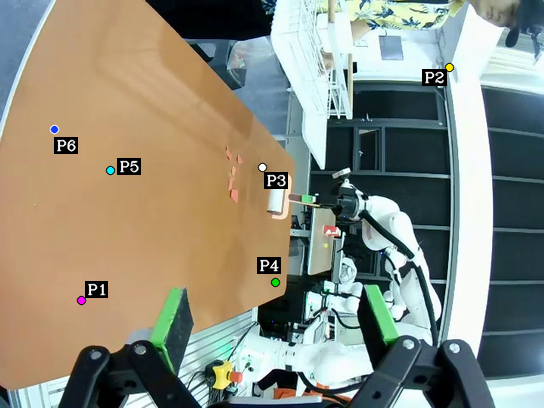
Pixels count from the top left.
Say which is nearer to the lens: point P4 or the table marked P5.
Between the table marked P5 and point P4, the nearer to the camera turns out to be the table marked P5.
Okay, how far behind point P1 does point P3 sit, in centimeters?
The distance from the camera to point P3 exceeds that to point P1 by 63.2 centimetres.
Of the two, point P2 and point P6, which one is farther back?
Given point P2 and point P6, the farther one from the lens is point P2.
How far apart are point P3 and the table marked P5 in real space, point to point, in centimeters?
The distance from point P3 to the table marked P5 is 61.7 centimetres.
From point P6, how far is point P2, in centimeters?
The distance of point P6 from point P2 is about 373.7 centimetres.
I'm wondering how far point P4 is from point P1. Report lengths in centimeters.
Taking depth into account, point P1 and point P4 are 88.3 centimetres apart.
